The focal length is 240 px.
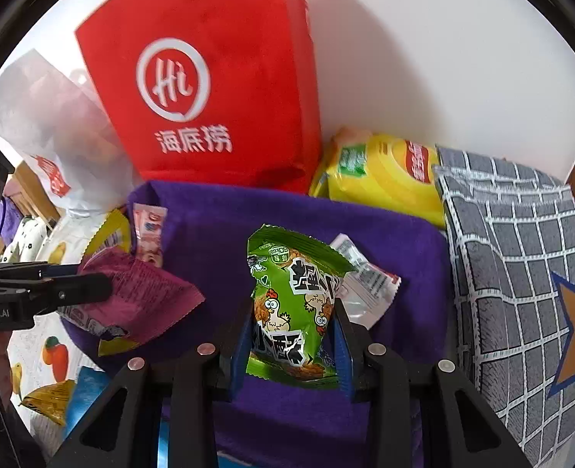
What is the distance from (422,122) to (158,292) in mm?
332

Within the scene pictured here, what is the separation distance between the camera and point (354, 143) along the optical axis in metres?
0.23

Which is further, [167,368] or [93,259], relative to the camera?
[93,259]

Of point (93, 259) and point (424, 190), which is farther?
point (424, 190)

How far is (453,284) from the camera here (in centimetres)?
16.6

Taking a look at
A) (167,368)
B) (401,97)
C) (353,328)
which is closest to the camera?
(167,368)

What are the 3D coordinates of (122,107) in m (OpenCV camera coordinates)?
(-0.178, -0.137, 0.182)

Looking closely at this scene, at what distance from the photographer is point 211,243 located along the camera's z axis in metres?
0.23

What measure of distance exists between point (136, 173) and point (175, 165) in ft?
0.34

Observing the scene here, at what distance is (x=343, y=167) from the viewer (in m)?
0.22

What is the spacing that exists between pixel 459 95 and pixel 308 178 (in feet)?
0.73

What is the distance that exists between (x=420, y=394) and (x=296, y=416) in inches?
4.23

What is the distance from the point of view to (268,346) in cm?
9.0

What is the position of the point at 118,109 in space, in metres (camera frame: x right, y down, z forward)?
(-0.185, -0.138, 0.184)

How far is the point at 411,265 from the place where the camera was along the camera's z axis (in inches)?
6.61

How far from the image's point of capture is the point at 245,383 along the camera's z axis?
0.480ft

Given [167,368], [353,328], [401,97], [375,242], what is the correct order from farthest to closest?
[401,97] → [375,242] → [353,328] → [167,368]

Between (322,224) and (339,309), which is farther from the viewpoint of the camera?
(322,224)

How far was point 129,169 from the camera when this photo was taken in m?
0.28

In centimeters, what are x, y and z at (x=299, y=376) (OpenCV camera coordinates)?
(0.5, 6.1, 8.8)

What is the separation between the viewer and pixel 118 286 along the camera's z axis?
0.13 metres

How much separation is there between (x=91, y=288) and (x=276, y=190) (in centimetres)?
17.5

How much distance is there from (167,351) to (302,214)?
0.564 ft
